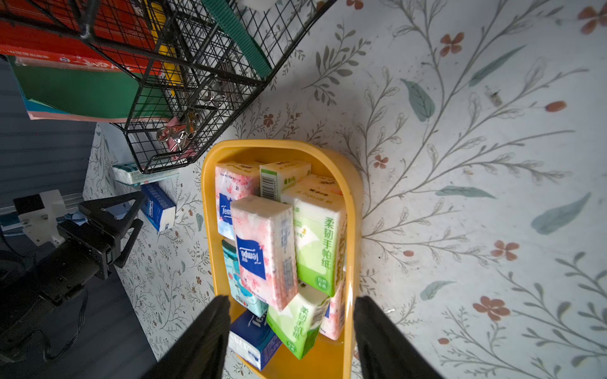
> What forward distance along the gripper's axis separates the fingertips from the box seen at (159, 208)?
about 25.3 cm
> Relative to my gripper, is the box seen at (159, 208) on the left or the right?
left
